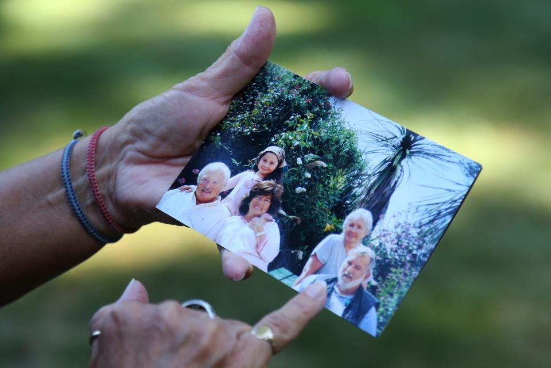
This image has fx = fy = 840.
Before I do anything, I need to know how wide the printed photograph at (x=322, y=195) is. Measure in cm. 14.8 cm
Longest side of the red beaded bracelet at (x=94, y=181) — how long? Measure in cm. 6.2 cm
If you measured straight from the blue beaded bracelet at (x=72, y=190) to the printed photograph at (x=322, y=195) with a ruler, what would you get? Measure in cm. 16.6 cm
